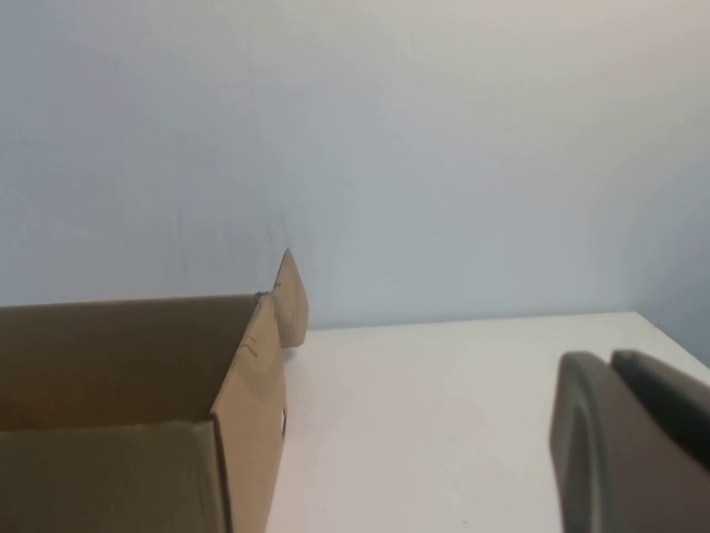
### Which is at a greater distance from the camera, the point at column 256, row 217 or the point at column 547, row 498?
The point at column 256, row 217.

### Distance of the point at column 606, row 263 from the lens?
77 cm.

### Figure out the depth difference between the point at column 112, row 180 and the closer point at column 243, row 411
34 cm.

### Guess how far the point at column 345, row 356 is from the lens.
71 cm.

### Give me the direct distance from the point at column 385, row 58 to the point at column 606, row 263.
35 cm.

